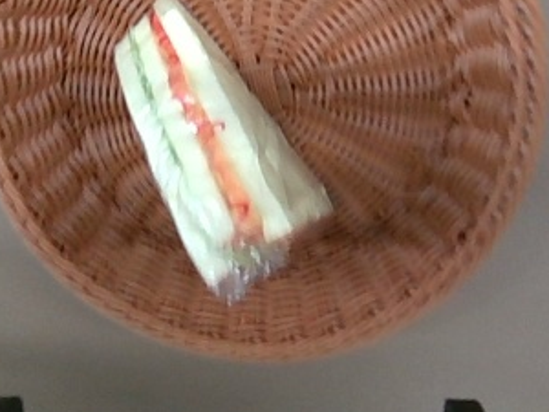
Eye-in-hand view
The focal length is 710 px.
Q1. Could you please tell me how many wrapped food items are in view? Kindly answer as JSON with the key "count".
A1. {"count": 1}

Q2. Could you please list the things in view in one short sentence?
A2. There is a wrapped sandwich in a round woven basket on a grey surface, with dark gripper tips at the bottom corners.

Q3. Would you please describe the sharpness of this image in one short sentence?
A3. The image is rather soft and slightly blurry.

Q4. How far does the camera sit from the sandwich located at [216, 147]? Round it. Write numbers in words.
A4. thirty-two centimetres

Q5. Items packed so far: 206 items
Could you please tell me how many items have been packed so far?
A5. 206 items

